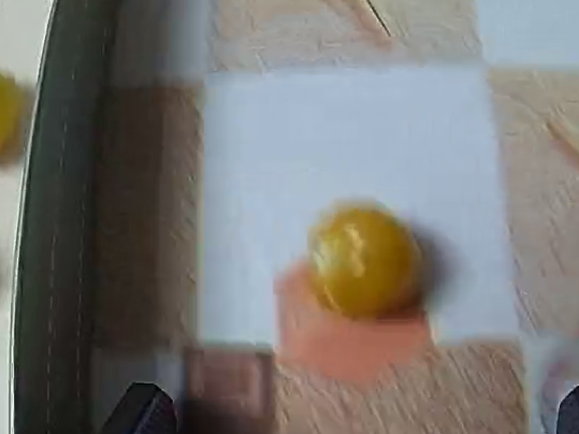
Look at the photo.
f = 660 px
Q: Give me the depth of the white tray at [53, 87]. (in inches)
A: 4.6
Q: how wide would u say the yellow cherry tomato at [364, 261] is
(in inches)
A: 0.9
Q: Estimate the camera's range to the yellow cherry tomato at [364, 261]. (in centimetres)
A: 12.0
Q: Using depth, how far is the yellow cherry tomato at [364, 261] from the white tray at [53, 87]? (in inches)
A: 2.7
